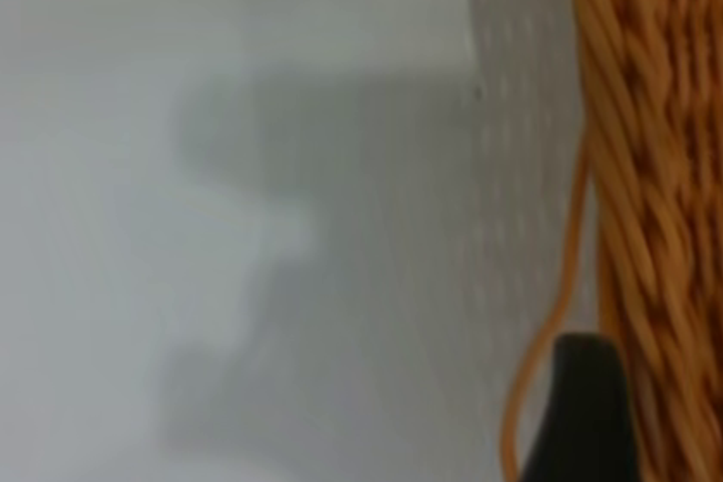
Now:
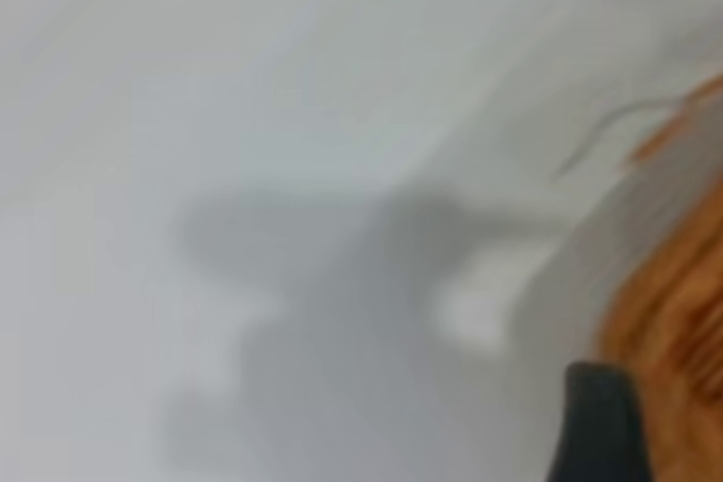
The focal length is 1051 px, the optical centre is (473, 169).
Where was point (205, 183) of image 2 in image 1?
out of view
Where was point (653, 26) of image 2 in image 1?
out of view
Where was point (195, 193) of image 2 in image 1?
out of view
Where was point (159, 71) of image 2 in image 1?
out of view
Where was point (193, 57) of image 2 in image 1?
out of view
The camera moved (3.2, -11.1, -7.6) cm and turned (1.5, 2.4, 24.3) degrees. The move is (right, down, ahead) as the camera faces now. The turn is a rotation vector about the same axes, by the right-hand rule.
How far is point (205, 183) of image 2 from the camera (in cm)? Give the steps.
Same point in image 1: out of view, so can't triangulate
Depth by eye ≈ 36.5 cm
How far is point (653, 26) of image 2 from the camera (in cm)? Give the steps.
Same point in image 1: out of view, so can't triangulate
Depth by eye ≈ 37.9 cm
